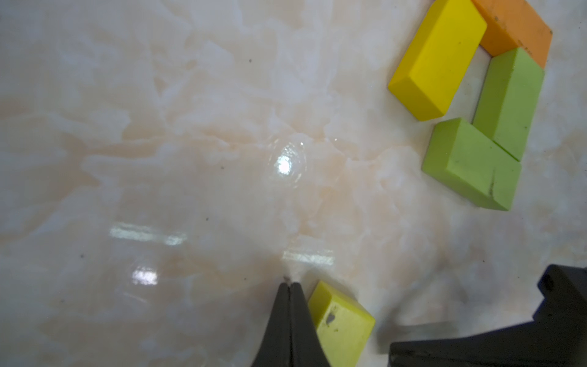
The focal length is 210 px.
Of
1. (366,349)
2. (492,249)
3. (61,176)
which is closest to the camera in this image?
(61,176)

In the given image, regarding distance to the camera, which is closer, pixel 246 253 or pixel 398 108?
pixel 246 253

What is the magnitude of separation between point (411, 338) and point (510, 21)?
0.185 meters

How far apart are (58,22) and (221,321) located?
0.397 ft

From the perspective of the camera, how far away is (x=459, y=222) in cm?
13.2

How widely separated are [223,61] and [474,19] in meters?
0.135

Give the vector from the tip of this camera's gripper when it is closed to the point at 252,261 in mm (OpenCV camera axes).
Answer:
(-17, -16, -3)

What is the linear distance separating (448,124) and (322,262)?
0.331 feet

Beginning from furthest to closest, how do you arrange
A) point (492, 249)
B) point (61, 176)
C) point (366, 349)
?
point (492, 249), point (366, 349), point (61, 176)

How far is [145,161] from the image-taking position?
79 mm

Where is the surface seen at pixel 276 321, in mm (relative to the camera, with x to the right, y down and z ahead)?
(-5, 46, 71)

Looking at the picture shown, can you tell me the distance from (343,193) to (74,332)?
0.390ft

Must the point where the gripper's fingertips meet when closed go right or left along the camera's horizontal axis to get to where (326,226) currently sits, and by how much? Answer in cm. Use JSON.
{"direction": "right", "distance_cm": 1.7}

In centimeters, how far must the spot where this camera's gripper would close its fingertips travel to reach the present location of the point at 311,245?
2.3

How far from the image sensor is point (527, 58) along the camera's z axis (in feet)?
0.413

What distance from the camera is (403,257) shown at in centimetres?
11.9

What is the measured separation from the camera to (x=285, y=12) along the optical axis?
0.310 feet

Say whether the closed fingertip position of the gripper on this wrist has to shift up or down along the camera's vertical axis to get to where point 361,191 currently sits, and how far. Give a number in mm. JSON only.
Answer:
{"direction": "up", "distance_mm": 44}

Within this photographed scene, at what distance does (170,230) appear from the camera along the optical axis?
0.271ft

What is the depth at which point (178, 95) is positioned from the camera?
0.082m

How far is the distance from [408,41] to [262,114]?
0.312ft

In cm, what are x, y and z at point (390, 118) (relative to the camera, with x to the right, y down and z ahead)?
(5.5, -3.2, 11.4)

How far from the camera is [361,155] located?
4.27 inches

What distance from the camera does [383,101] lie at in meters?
0.112

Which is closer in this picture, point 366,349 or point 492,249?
point 366,349

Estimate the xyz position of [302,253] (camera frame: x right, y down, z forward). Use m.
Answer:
(0.005, 0.034, 0.099)

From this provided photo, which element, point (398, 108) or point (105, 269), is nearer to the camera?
point (105, 269)
